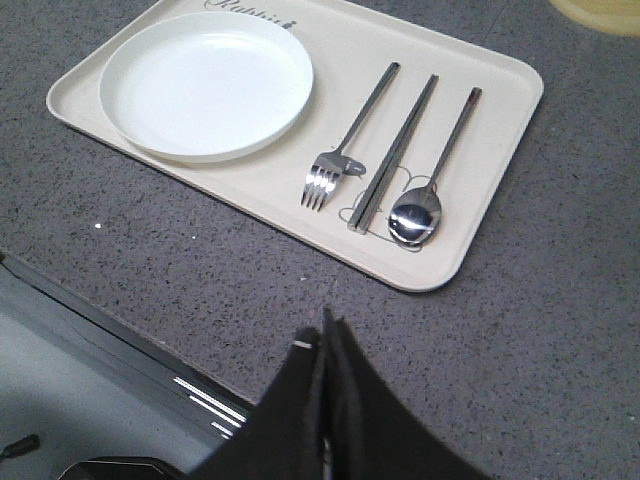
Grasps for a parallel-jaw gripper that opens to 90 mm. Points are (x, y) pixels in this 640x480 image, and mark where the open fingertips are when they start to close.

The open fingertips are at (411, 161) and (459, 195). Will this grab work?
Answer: Yes

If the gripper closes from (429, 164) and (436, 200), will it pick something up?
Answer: No

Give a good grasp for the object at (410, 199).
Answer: [[417, 172], [450, 189]]

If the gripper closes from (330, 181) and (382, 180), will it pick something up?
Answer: No

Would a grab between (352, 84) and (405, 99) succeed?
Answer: No

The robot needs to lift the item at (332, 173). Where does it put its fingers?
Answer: [[334, 134], [363, 146]]

